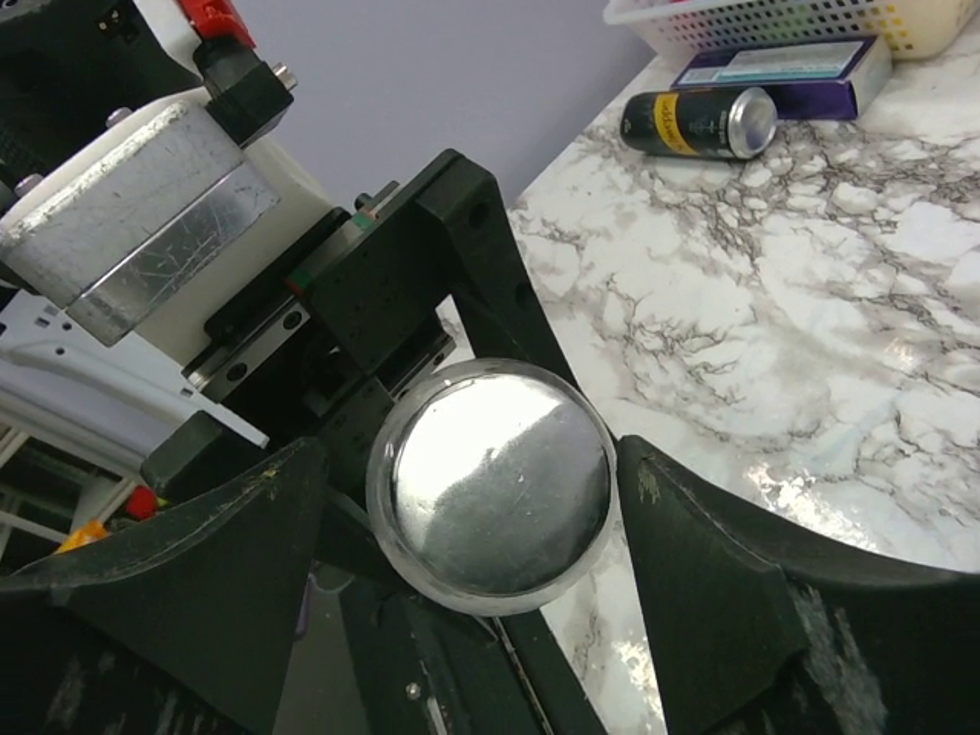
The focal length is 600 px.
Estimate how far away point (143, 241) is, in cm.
10.1
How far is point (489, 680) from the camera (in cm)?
40.6
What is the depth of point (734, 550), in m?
0.078
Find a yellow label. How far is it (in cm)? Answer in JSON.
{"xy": [665, 107], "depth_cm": 55.1}
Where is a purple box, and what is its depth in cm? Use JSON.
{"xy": [829, 80], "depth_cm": 46.1}
